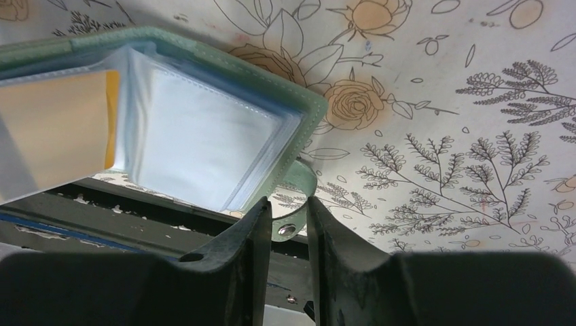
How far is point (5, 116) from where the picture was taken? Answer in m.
around 0.093 m
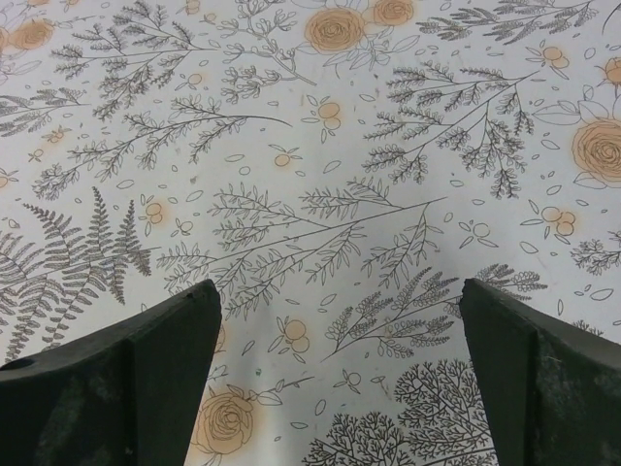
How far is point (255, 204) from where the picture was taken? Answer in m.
around 0.236 m
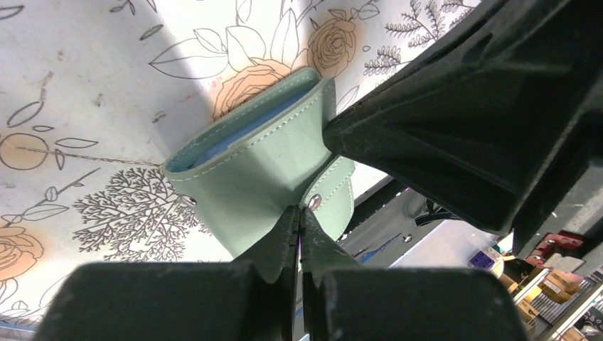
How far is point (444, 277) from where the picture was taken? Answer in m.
around 0.033 m
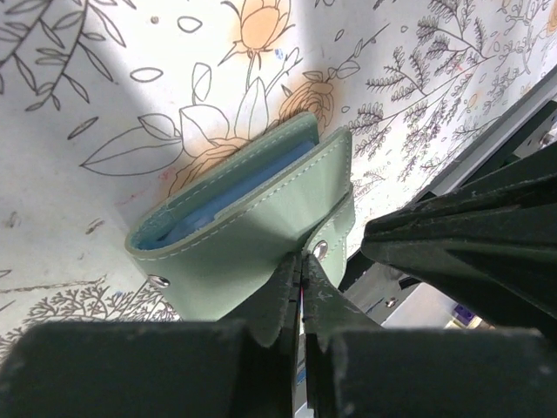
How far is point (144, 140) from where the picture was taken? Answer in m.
around 0.099 m
